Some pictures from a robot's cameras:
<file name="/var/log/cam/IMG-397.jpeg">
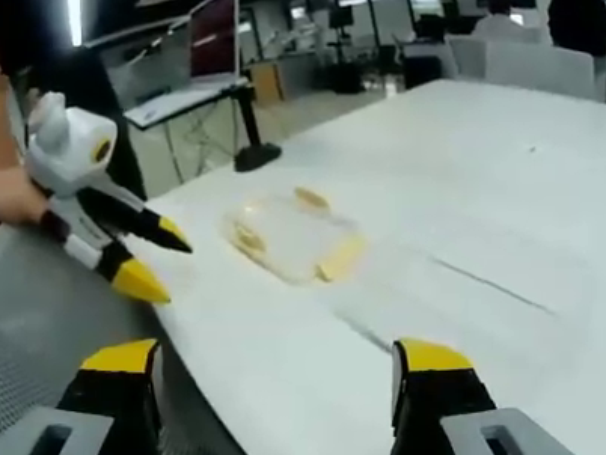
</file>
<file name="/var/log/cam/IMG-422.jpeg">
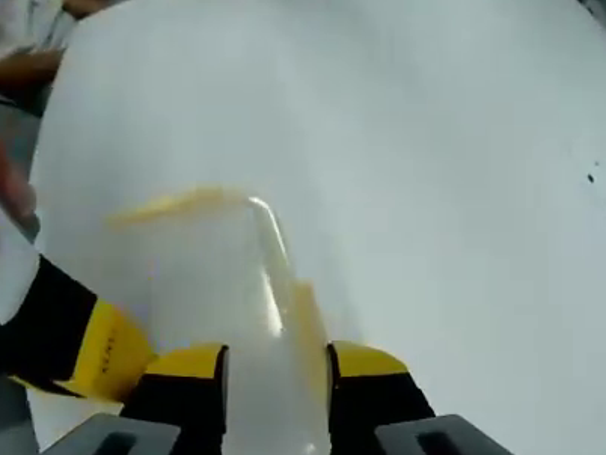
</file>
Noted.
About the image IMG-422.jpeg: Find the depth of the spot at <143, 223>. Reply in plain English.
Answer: The spot at <143, 223> sits about 228 mm away.
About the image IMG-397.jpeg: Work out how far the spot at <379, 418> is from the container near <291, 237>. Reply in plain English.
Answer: Estimated: 236 mm.
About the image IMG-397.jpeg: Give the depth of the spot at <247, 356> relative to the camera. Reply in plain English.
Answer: Close to 245 mm.
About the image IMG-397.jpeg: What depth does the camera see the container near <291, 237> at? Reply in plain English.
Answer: About 378 mm.
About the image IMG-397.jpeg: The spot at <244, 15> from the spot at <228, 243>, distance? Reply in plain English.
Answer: Close to 5561 mm.
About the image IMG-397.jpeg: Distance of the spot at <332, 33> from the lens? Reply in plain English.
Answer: 4443 mm or so.
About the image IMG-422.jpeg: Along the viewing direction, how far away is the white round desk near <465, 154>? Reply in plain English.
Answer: Looks like 254 mm.
